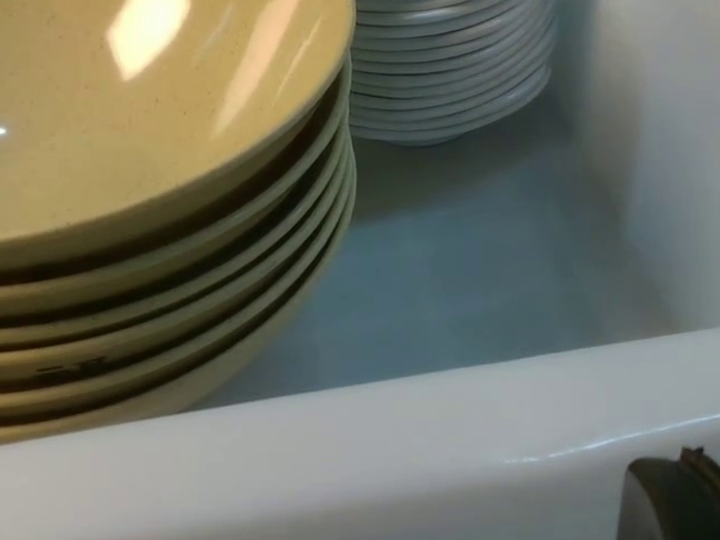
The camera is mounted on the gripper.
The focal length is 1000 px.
Which object lies further away from the lens, the spot at <210, 205> or the spot at <602, 327>?
Answer:
The spot at <602, 327>.
Estimate the distance from the camera to the spot at <180, 57>.
Answer:
Roughly 39.6 cm from the viewpoint.
i need the depth for the spot at <266, 31>
Answer:
Its depth is about 37.2 cm.
Which one is more distant from the lens: the spot at <116, 146> or the spot at <400, 117>?
Answer:
It would be the spot at <400, 117>.
For this image, determine the depth of the spot at <386, 5>.
Answer:
41.7 cm, roughly.
